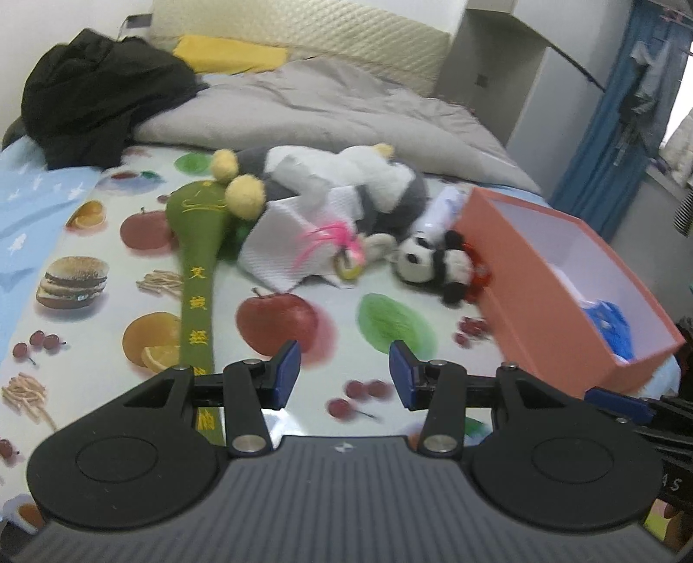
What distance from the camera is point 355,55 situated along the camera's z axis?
1.607m

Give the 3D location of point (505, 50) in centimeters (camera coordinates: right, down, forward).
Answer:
(110.0, -151.7, 163.5)

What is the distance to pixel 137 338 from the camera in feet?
0.827

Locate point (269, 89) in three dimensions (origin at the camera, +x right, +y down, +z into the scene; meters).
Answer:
(-0.219, -0.522, 0.810)

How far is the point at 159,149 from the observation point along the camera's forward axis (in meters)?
0.532

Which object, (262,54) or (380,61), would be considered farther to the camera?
(380,61)

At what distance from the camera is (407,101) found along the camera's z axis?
1.045 meters

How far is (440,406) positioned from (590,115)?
268.1 centimetres

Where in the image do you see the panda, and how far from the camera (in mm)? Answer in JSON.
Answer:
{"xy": [438, 266], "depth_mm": 403}

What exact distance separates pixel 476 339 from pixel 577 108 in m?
2.288

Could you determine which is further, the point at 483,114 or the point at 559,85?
the point at 483,114

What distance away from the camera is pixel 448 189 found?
0.586 m

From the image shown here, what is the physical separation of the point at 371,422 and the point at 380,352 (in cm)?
8.1

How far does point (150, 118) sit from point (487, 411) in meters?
0.753

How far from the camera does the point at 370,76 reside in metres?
1.085

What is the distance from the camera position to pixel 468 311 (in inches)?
16.21

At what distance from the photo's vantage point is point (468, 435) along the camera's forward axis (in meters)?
0.261

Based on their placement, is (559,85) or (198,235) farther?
(559,85)
